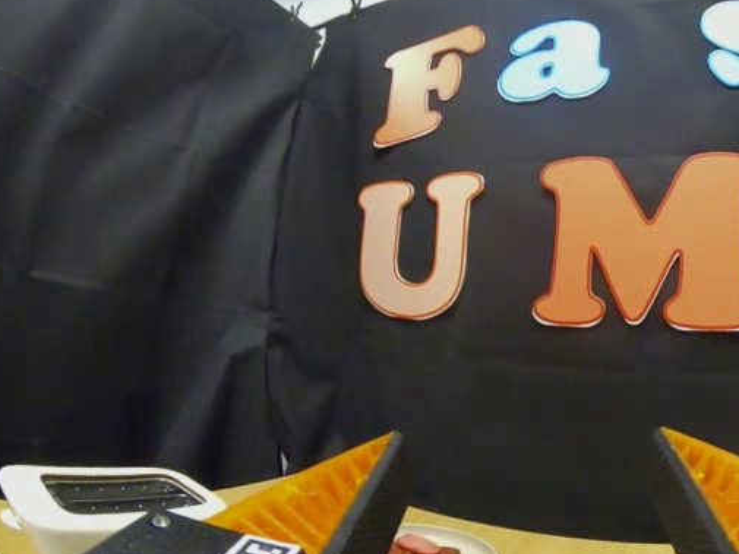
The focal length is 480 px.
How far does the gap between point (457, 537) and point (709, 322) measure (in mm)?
509

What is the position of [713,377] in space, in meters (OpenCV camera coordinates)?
(0.477, 0.183, 0.548)

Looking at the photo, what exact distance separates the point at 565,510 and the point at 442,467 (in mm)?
264

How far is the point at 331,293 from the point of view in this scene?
1.179m

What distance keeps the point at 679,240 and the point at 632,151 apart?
0.204m

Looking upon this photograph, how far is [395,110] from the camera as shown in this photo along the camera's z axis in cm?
113.3

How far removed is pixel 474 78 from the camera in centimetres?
97.5

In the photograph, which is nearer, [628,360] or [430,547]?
[430,547]

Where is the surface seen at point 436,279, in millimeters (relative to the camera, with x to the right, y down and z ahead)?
(131, 7, 937)

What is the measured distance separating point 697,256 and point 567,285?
0.726 feet

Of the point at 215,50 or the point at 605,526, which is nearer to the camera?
the point at 605,526

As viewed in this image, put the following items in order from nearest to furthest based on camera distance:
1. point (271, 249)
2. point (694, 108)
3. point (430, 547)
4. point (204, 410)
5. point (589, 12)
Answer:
point (430, 547) < point (694, 108) < point (589, 12) < point (204, 410) < point (271, 249)

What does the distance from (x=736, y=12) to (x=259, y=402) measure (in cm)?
148.4

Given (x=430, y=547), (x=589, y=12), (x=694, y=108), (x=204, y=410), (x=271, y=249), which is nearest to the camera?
(x=430, y=547)

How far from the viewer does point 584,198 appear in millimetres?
736

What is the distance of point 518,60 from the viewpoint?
2.950 feet

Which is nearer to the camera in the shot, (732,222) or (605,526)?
(732,222)

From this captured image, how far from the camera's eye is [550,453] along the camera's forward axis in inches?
27.99

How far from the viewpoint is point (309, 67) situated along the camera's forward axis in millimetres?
1462

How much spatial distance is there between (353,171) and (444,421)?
2.346 feet

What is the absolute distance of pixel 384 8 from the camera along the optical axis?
1302 mm

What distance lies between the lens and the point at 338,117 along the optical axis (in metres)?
1.288

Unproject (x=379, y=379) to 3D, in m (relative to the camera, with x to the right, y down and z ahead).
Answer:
(0.013, 0.250, 1.019)
